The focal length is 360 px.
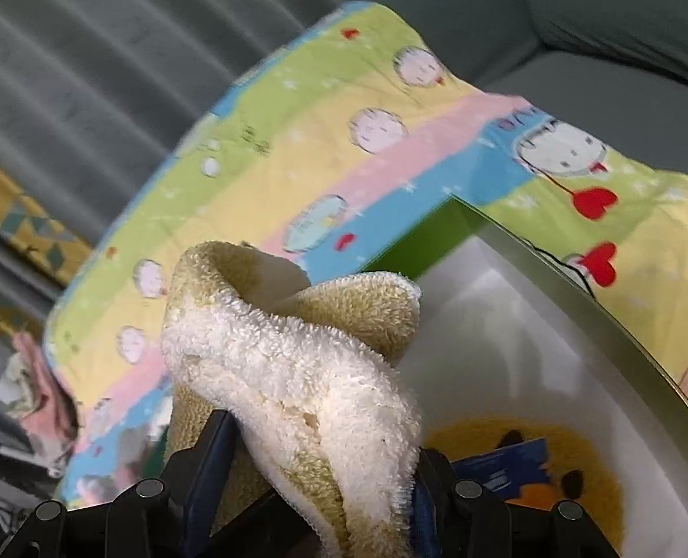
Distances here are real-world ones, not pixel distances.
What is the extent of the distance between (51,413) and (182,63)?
94.9 cm

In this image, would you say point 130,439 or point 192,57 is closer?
point 130,439

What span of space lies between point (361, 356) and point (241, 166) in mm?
515

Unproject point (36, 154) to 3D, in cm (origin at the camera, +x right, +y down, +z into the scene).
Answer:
(-85.8, -40.3, 71.5)

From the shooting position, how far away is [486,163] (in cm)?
33.9

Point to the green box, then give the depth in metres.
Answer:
[599,325], 0.121 metres

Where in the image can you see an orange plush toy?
(576, 489)

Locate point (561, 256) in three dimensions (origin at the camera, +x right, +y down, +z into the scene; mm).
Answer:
(157, -21, 228)

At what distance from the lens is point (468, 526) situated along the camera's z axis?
6.2cm

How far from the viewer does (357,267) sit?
355mm

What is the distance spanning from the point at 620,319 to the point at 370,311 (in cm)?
16.3

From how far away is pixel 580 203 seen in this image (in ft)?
0.811

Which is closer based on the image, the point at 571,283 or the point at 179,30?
the point at 571,283

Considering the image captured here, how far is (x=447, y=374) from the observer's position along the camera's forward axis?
0.218 metres

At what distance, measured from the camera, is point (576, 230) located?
0.764 feet

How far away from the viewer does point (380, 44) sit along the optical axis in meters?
0.473

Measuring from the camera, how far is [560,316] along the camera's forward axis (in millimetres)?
168

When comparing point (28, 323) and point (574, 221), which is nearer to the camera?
point (574, 221)

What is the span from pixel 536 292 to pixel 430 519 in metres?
0.152
